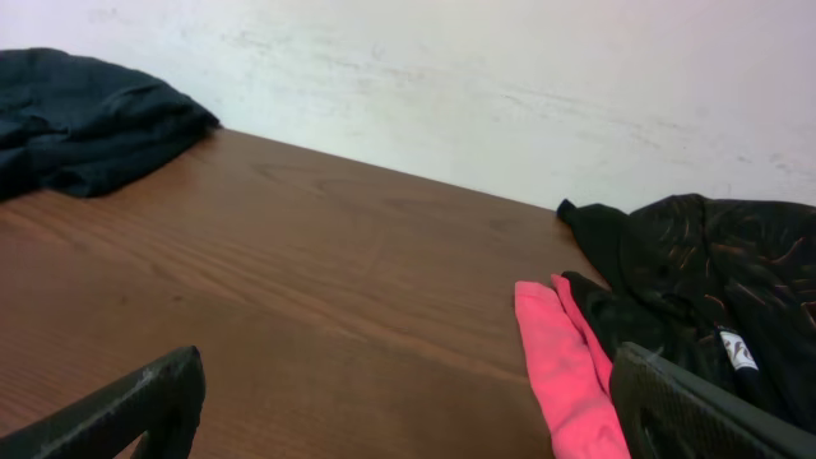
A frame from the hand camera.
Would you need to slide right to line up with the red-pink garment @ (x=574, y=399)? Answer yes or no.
Yes
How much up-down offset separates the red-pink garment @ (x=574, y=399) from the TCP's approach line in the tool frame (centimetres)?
16.9cm down in the tool frame.
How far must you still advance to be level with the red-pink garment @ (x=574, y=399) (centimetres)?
I'd say 15.1cm.
